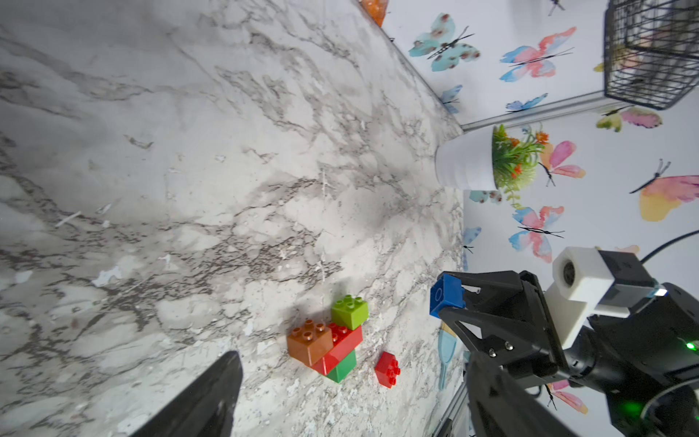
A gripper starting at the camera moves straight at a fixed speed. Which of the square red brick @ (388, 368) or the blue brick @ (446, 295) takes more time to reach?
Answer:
The square red brick
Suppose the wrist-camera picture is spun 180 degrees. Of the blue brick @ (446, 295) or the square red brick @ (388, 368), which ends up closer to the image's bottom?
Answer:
The blue brick
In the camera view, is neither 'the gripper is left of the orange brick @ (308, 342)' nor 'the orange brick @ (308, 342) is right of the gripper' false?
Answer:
No
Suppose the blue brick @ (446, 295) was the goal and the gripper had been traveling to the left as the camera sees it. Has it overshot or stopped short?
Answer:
Overshot
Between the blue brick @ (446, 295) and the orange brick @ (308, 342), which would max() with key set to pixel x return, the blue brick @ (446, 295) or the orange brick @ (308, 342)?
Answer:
The blue brick
